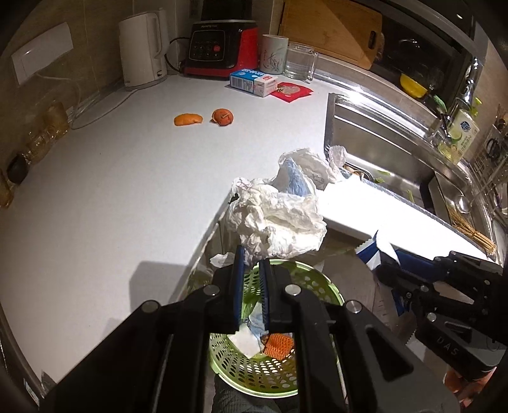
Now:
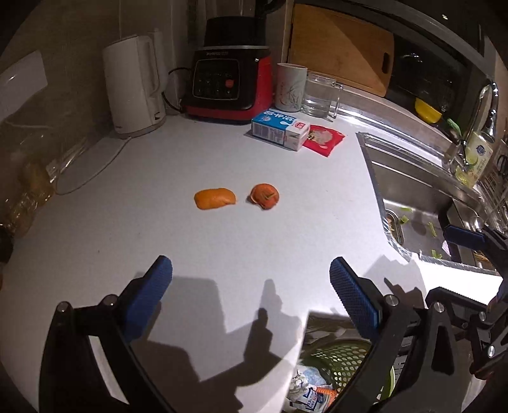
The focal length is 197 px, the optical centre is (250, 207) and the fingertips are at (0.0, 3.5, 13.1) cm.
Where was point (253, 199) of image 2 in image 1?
[214, 119]
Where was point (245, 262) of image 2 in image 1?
[195, 152]
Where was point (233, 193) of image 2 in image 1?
[201, 117]
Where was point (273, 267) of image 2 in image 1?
[214, 156]
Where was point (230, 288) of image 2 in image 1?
[180, 166]
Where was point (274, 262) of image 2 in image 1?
[215, 153]
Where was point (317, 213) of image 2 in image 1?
[261, 131]
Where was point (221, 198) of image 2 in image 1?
[192, 119]
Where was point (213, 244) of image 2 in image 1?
[178, 143]
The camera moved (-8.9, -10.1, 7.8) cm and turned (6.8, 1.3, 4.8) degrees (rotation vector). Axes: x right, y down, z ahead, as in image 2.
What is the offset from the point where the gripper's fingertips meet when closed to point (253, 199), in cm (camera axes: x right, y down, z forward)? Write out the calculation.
Same point in image 1: (214, 119)
Lens distortion: too large to triangulate
Depth ≈ 26.1 cm
Right of the camera = (x − centre x) × depth ÷ focal length = (253 − 250) × 26.1 ÷ 197 = 0.4 cm
Down from the camera = (y − centre y) × depth ÷ focal length = (199 − 207) × 26.1 ÷ 197 = -1.1 cm
Offset = (right, down, depth) − fingertips = (0.4, -1.1, 26.1) − (0.0, 3.5, 13.1) = (0.4, -4.6, 13.0) cm
Between the fingers? no
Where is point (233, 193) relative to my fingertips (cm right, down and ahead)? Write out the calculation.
Same point in image 1: (201, 117)
Lens distortion: too large to triangulate
Depth ≈ 27.4 cm
Right of the camera ≈ -2.4 cm
Down from the camera ≈ -1.8 cm
Offset = (right, down, depth) − fingertips = (-2.4, -1.8, 27.4) − (0.0, 3.5, 13.1) = (-2.4, -5.3, 14.3) cm
Between the fingers? no
